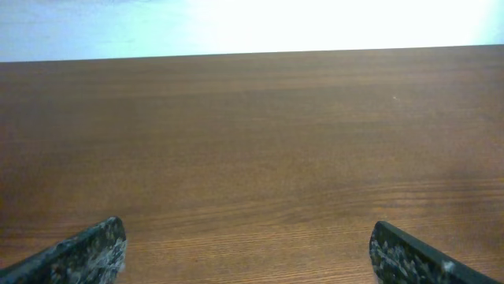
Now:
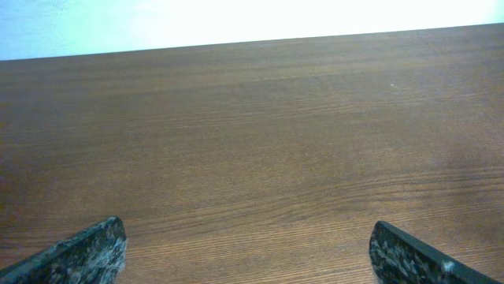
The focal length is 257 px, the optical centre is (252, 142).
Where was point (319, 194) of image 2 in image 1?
[321, 198]
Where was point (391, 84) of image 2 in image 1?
[394, 97]
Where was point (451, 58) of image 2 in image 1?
[452, 75]
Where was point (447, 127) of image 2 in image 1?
[449, 139]
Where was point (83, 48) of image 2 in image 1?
[96, 53]
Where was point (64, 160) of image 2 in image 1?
[72, 156]
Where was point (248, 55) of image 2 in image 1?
[255, 65]
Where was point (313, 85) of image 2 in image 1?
[317, 95]
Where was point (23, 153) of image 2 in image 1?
[32, 148]
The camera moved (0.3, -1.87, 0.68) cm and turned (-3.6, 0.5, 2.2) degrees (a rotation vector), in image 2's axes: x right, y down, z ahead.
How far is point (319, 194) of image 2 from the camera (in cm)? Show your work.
Match in image 1: (321, 198)
Lens distortion: small
With the camera's turn undone = (321, 198) rotated by (3.6, -0.5, -2.2) degrees = (320, 179)
Disparity in y = 179 − 194 = -15 px
Pixels from centre = 179 − 142 = 37 px
Depth = (focal length × move down − pixels from centre × move ahead) ÷ disparity = (257 × (-1.87) − 37 × 0.68) ÷ (-15) = (-480.59 − 25.16) ÷ (-15) = -505.75 ÷ (-15) = 33.7 cm
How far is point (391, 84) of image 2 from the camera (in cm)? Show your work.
Match in image 1: (394, 97)
Lens distortion: small
With the camera's turn undone = (394, 97) rotated by (3.6, -0.5, -2.2) degrees = (391, 75)
Disparity in y = 75 − 84 = -9 px, too small to triangulate
Depth ≈ 47.6 cm
